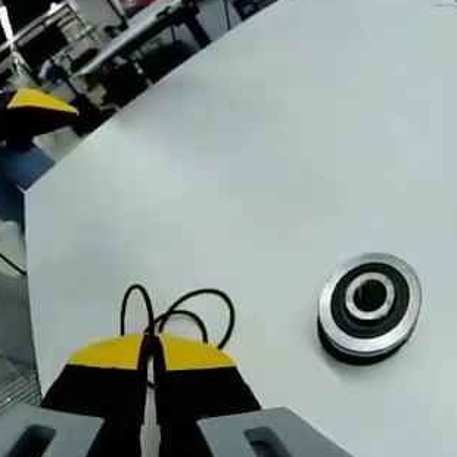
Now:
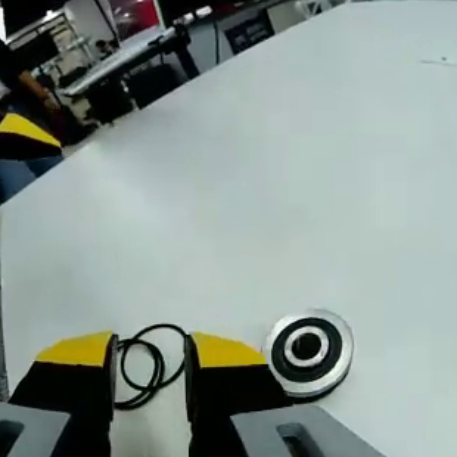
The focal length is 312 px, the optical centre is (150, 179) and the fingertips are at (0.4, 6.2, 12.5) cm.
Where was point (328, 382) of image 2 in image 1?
[397, 337]
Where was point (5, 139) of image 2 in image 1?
[18, 114]
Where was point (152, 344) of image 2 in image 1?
[192, 312]
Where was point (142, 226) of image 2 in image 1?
[169, 193]
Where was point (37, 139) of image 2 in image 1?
[53, 108]
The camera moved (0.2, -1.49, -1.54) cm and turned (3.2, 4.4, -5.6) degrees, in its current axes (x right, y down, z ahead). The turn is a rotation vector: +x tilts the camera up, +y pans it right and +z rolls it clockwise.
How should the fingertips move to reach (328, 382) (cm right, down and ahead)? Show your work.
In image 1: (397, 337)
Lens distortion: too large to triangulate
Depth by eye ≈ 8.9 cm
Right of the camera ≈ 7.0 cm
Down from the camera ≈ 8.0 cm
Offset = (right, down, depth) − fingertips = (7.0, 8.0, 8.9) − (0.4, 6.2, 12.5) = (6.6, 1.8, -3.6) cm
Is that point where the fingertips would close? no
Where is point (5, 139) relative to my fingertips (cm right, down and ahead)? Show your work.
In image 1: (18, 114)
Lens distortion: too large to triangulate
Depth by eye ≈ 18.8 cm
Right of the camera ≈ -9.5 cm
Down from the camera ≈ -2.6 cm
Offset = (right, down, depth) − fingertips = (-9.5, -2.6, 18.8) − (0.4, 6.2, 12.5) = (-9.9, -8.8, 6.3) cm
Is that point where the fingertips would close? no
